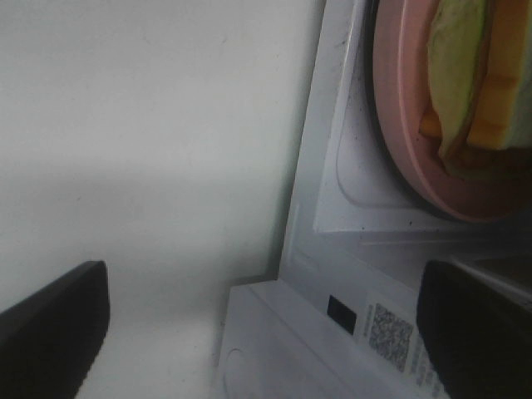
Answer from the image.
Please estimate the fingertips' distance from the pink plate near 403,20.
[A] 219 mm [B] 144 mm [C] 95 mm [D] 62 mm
B
